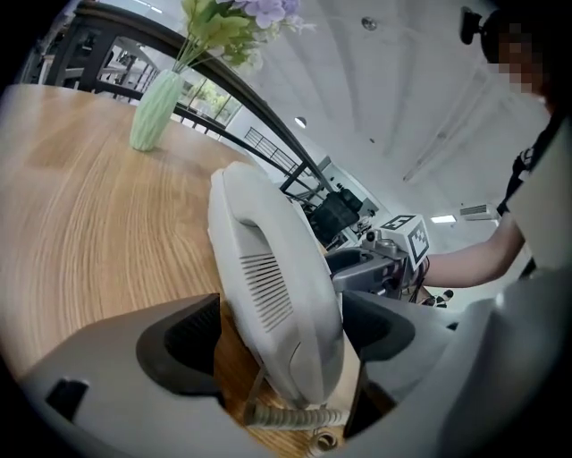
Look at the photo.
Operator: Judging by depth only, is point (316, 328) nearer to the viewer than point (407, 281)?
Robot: Yes
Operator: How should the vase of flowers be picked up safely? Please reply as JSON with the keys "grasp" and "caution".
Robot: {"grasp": "Hold the green vase gently around its body and keep it upright", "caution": "Avoid squeezing hard or knocking the flowers, and move slowly so it does not tip over"}
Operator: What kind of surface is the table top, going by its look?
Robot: It is a light brown surface with a visible wood grain.
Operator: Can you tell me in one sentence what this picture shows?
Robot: A white corded telephone sits between the dark-padded jaws of a gripper at a wooden table, with a green vase of flowers behind it and a person off to the right.
